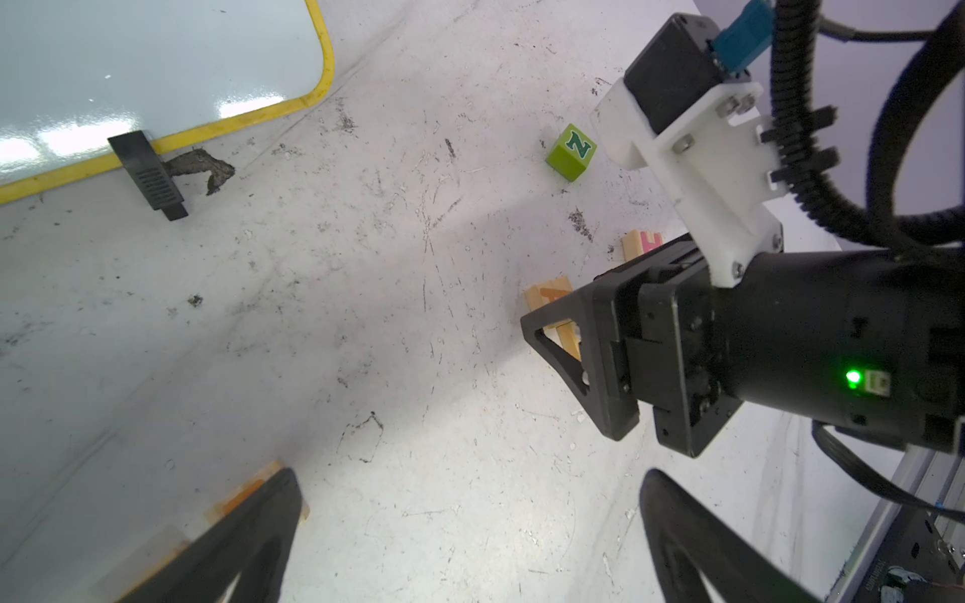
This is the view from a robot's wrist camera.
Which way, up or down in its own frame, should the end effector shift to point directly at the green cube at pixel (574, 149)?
up
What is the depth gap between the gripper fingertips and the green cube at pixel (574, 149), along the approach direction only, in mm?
229 mm
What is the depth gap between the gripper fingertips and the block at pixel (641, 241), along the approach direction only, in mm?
202 mm
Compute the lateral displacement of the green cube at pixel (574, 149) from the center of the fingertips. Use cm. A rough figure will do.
8 cm to the right
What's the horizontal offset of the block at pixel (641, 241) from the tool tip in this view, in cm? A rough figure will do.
14 cm to the right
